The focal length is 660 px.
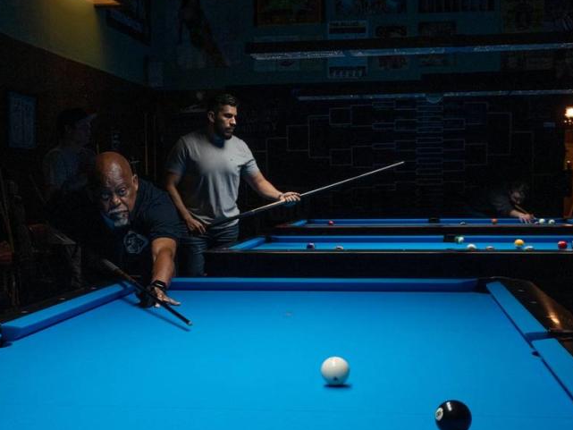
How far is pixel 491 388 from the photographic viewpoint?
1223mm

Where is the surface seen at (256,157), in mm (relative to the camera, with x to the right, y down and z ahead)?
(-336, -641, 7376)

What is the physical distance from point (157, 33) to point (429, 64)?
3.04 meters

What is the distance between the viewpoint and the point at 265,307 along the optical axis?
81.5 inches

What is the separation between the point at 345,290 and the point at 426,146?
199 inches

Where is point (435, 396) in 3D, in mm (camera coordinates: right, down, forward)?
(272, 331, 1188)

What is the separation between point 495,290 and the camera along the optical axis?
2115 millimetres

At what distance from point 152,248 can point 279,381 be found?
1427mm

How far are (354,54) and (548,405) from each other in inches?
110

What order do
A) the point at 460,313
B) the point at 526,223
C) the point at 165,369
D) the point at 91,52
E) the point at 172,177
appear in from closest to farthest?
the point at 165,369 → the point at 460,313 → the point at 172,177 → the point at 526,223 → the point at 91,52

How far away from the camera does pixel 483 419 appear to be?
107cm

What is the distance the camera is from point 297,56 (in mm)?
3666

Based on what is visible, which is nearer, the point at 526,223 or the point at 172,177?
the point at 172,177

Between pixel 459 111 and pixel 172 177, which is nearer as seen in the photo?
pixel 172 177

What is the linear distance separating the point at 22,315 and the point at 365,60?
5.91 metres

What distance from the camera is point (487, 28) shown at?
677cm

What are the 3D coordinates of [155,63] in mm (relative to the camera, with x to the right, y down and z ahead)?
(-1413, -1644, 7227)

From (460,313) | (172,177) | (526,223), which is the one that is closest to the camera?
(460,313)

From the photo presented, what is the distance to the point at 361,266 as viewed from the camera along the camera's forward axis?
9.39 ft

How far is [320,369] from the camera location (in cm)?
136

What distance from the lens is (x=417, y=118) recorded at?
23.3 ft

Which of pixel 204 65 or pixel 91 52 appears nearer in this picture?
pixel 91 52

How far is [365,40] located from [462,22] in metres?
3.89
